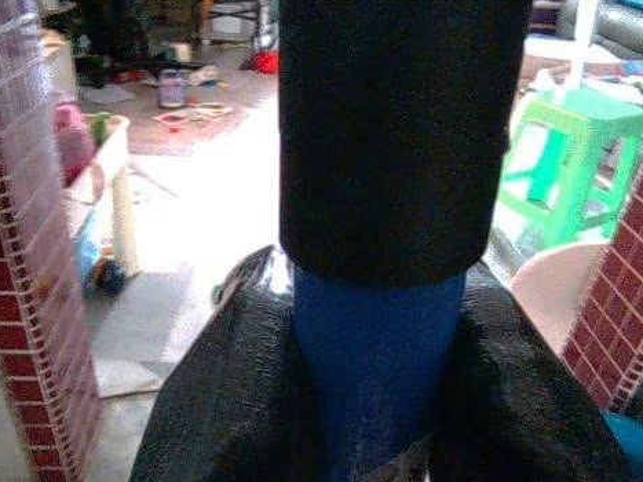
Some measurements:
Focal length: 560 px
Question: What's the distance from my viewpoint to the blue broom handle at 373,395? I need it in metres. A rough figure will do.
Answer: About 0.07 m.

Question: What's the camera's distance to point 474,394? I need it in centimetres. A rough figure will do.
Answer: That's 6 cm.

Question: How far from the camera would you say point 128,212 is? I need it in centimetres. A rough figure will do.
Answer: It's about 128 cm away.

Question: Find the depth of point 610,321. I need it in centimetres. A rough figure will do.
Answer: Close to 92 cm.

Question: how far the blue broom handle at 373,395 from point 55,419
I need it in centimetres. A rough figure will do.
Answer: About 86 cm, straight-line.

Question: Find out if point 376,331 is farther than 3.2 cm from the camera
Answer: Yes

